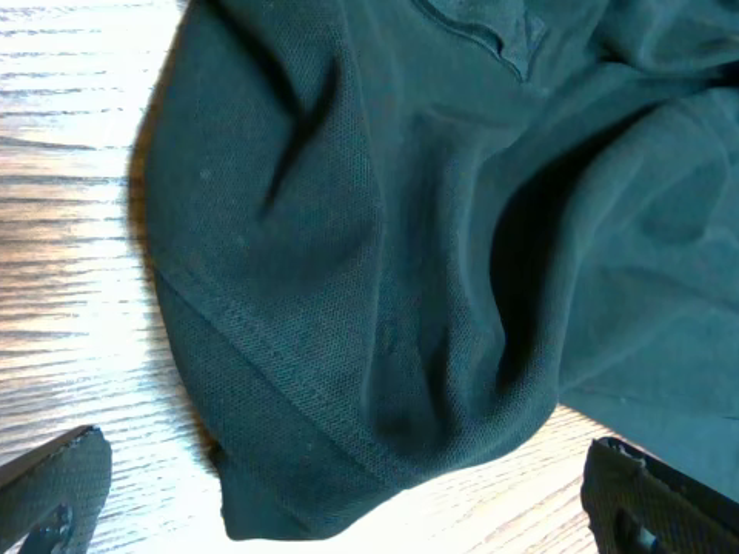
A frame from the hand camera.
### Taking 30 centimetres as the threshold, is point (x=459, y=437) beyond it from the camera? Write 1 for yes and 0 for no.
0

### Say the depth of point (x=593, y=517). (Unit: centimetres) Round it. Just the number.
9

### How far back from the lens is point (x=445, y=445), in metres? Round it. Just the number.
0.13

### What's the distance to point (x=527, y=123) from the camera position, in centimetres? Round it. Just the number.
21

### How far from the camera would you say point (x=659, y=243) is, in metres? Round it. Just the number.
0.26

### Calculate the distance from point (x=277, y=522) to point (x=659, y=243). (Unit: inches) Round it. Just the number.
9

